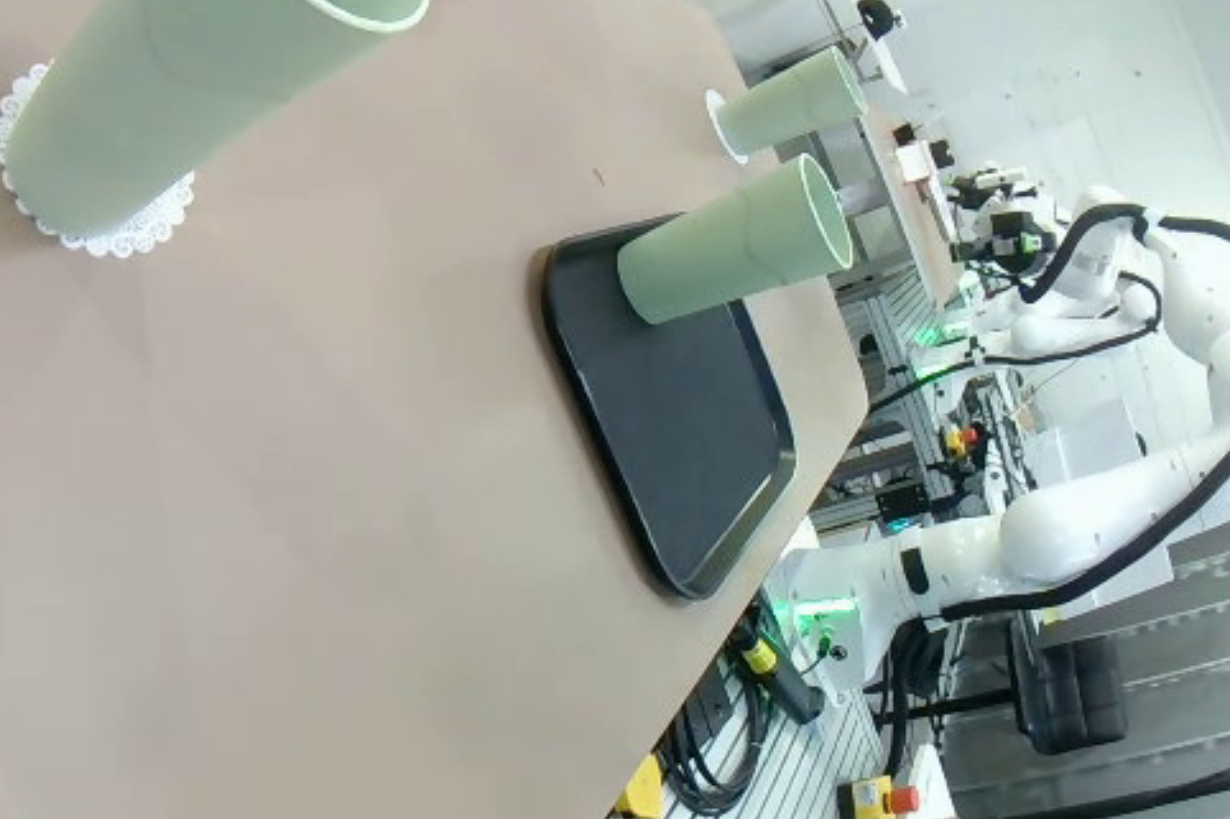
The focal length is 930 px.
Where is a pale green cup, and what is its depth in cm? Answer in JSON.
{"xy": [774, 233], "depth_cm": 58.2}
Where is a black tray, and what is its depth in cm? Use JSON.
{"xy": [682, 404], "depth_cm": 70.8}
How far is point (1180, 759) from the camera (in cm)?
352.6
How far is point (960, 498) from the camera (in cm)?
261.8
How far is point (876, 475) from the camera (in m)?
3.012
